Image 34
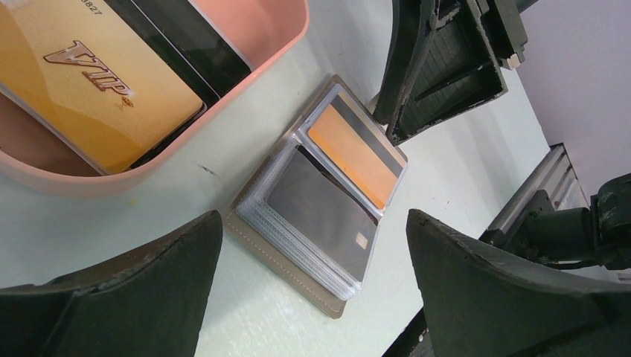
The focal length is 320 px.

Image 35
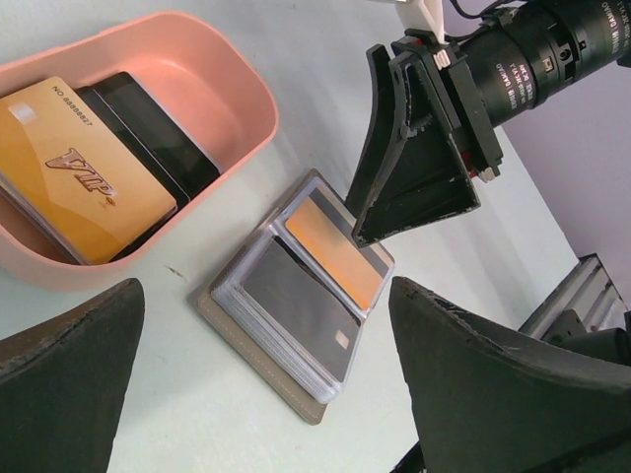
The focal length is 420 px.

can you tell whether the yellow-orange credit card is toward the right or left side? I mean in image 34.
left

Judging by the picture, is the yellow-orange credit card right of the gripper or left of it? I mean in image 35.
left

